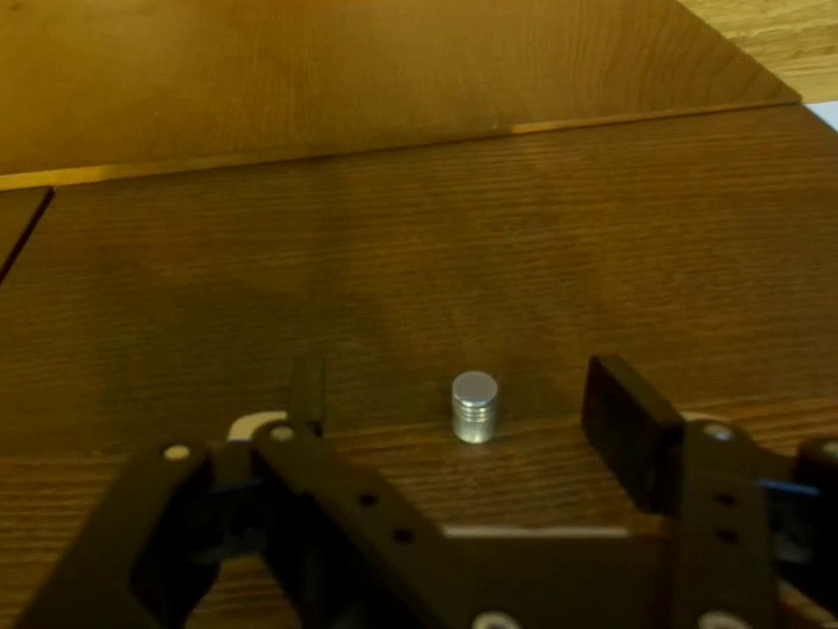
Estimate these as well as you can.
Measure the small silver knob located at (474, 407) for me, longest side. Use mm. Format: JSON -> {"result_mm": 20}
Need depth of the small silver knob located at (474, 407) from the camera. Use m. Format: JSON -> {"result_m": 0.173}
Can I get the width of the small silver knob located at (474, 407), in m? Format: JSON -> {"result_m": 0.012}
